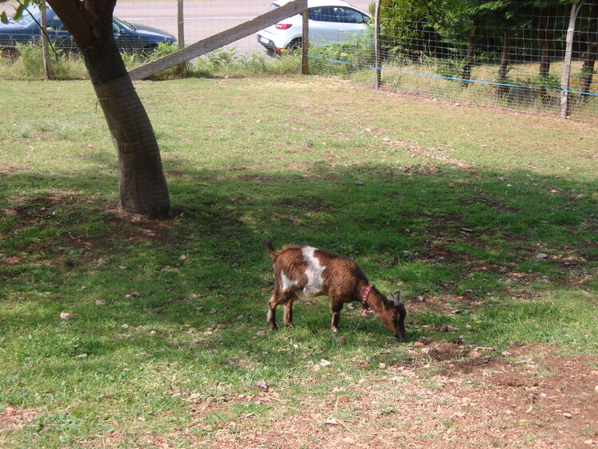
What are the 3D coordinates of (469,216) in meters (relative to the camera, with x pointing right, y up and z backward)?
(2.51, 0.12, -9.00)

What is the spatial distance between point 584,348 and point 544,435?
5.07ft

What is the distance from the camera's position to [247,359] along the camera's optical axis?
530 centimetres

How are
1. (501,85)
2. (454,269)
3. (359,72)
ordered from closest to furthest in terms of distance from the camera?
(454,269) → (501,85) → (359,72)

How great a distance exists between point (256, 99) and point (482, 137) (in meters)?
6.13

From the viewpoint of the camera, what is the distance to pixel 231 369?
509cm

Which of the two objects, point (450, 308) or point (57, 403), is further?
point (450, 308)

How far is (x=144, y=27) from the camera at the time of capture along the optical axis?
20609 mm

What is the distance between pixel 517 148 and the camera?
12375mm

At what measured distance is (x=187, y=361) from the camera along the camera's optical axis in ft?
17.0

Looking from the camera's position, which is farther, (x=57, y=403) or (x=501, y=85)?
(x=501, y=85)

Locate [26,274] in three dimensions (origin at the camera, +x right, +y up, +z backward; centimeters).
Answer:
(-307, -57, -690)

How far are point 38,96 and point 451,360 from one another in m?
13.4

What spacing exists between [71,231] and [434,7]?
19.8ft

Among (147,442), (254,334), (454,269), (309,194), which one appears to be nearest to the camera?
(147,442)

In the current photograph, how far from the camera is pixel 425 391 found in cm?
479

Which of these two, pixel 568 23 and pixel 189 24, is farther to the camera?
pixel 189 24

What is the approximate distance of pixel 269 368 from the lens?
16.8 feet

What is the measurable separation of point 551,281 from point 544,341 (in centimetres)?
171

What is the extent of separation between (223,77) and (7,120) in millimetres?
7617

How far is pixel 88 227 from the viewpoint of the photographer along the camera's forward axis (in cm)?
796

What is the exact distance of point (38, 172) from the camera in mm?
9883

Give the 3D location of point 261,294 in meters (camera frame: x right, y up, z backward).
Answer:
(-0.42, -0.77, -6.72)
